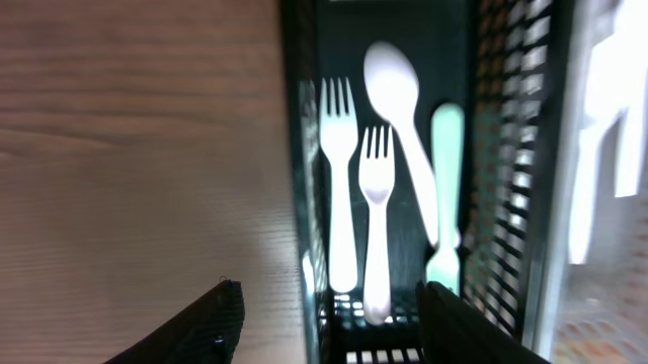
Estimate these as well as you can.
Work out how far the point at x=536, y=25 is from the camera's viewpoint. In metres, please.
about 0.160 m

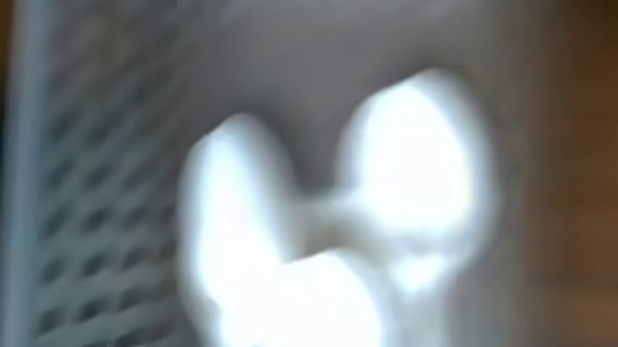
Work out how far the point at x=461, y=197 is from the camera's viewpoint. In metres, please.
about 0.231 m

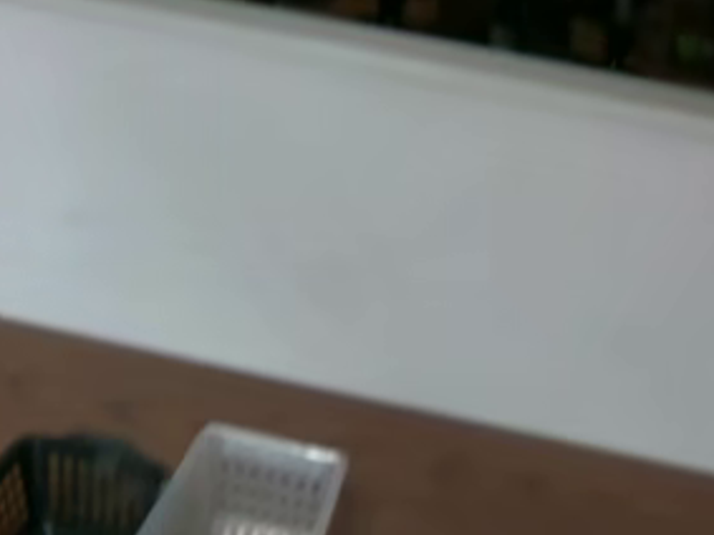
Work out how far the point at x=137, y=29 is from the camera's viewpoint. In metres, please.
about 0.766 m

